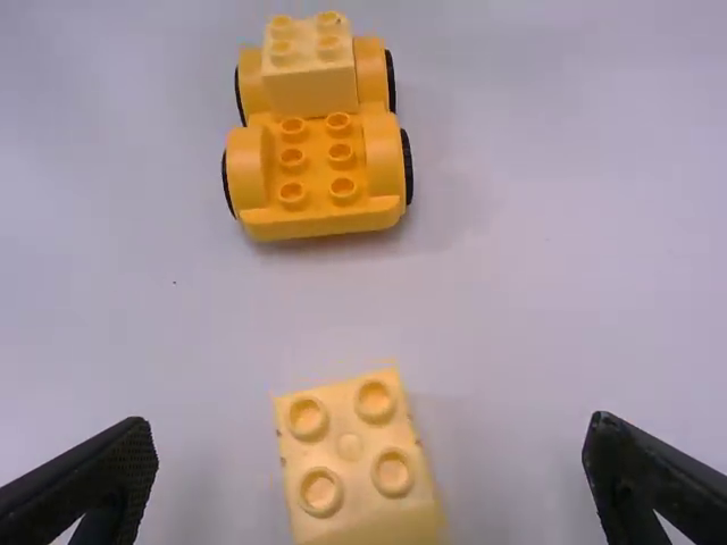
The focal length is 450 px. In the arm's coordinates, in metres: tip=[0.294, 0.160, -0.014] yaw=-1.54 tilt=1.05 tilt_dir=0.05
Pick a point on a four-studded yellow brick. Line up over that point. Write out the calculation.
Four-studded yellow brick: pixel (364, 517)
Spot straight below the gripper: (369, 447)
Offset right in the image ≈ 0.000 m
Offset up in the image ≈ -0.014 m
Image right, in the arm's axes = (cos(yaw), sin(yaw)) = (cos(-1.54), sin(-1.54)) = (0.031, -1.000)
Image up, in the arm's axes = (-sin(yaw), cos(yaw)) = (1.000, 0.031)
Move = offset right × image right + offset up × image up = 0.000 × (0.031, -1.000) + (-0.014) × (1.000, 0.031) = (-0.014, 0.000) m
Target = tip + move = (0.294, 0.160) + (-0.014, 0.000) = (0.280, 0.160) m
Distance to move = √((-0.014)² + 0.000²) = 0.014 m
Lined up to begin with (within 0.02 m)? 0.014 < 0.02, so yes
